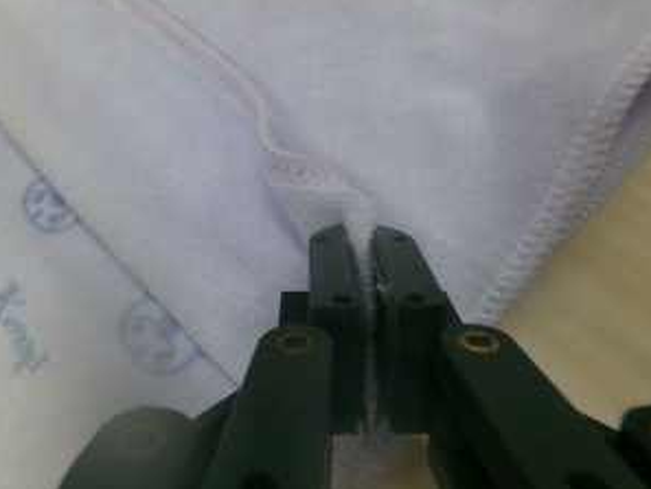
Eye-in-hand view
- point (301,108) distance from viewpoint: 14.0 cm.
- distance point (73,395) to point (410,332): 7.6 cm.
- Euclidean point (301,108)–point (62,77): 9.4 cm.
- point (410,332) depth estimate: 7.8 cm.
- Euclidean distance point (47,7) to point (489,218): 19.1 cm.
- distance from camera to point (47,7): 18.6 cm.
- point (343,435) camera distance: 8.5 cm.
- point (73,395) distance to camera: 10.3 cm.
